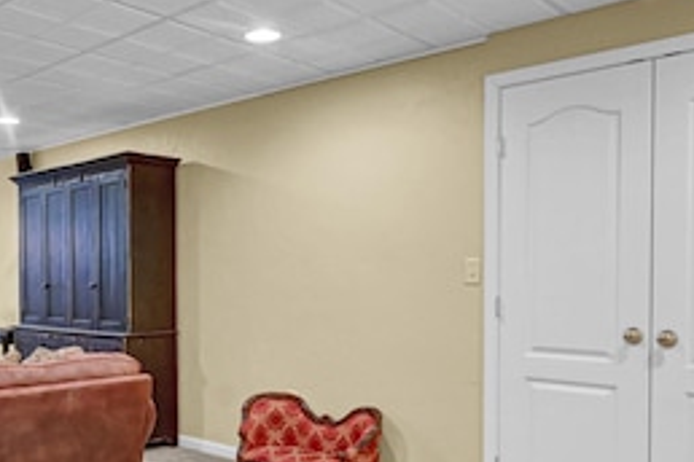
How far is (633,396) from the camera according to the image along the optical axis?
12.0 ft

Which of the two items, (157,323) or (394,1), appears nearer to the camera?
(394,1)

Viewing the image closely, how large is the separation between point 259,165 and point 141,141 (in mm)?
1358

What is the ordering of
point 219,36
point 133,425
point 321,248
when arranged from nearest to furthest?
1. point 133,425
2. point 219,36
3. point 321,248

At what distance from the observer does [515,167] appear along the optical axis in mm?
4075

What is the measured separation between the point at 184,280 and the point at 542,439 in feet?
9.30

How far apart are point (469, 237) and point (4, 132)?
13.3 ft

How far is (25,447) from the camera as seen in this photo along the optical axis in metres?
2.82

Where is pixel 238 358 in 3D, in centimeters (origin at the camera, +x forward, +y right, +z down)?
(521, -78, 90)

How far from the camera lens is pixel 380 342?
4.50m

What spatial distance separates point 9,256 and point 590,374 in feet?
18.4

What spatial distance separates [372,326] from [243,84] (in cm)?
174

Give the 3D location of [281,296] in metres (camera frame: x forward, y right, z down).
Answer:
(5.00, -0.46, 0.45)

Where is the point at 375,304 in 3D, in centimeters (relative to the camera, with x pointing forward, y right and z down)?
(453, 14, 45)

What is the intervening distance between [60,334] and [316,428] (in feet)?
8.02

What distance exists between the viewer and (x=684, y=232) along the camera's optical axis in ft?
11.7

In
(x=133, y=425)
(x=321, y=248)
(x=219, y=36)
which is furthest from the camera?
(x=321, y=248)

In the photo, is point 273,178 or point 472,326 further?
point 273,178

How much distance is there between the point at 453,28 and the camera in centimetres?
409

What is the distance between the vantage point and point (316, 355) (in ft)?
15.7

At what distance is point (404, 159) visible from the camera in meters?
4.49

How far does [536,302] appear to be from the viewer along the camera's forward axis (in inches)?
156
